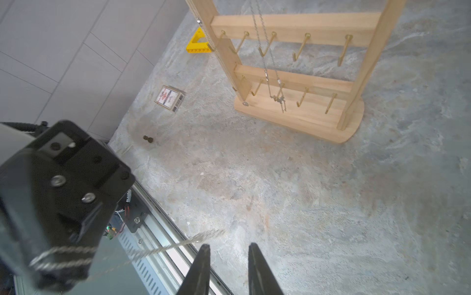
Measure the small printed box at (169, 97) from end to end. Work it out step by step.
True size ~ 6.3 cm
Opposite edges: (164, 107), (174, 88)
Apparent size = sqrt((174 - 164)**2 + (107 - 88)**2) = 21 px
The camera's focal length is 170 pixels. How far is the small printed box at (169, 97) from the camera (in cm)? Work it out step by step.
Depth = focal length * true size / apparent size = 170 * 6.3 / 21 = 51.0 cm
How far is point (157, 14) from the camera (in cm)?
61.9
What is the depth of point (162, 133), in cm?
50.5
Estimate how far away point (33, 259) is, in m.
0.070
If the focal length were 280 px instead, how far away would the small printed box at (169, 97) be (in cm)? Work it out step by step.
Depth = focal length * true size / apparent size = 280 * 6.3 / 21 = 84.0 cm
